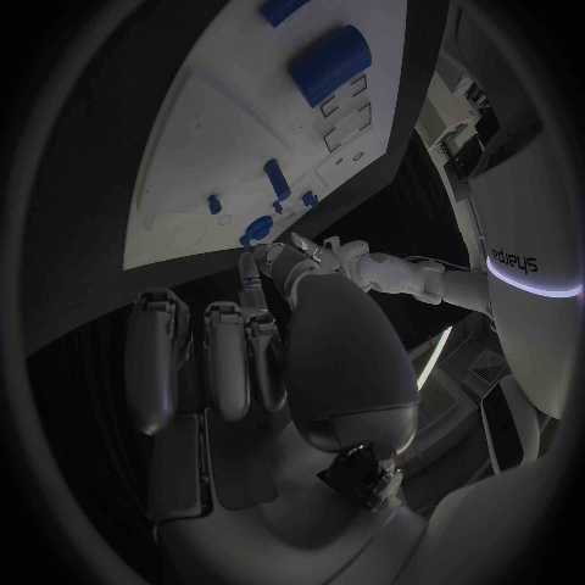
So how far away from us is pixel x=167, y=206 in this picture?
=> approx. 12.5 centimetres
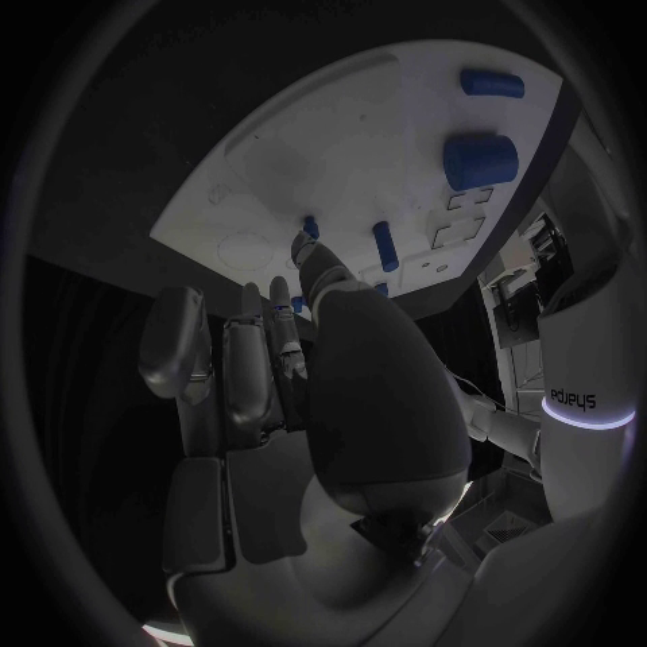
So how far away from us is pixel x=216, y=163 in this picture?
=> approx. 9.3 centimetres
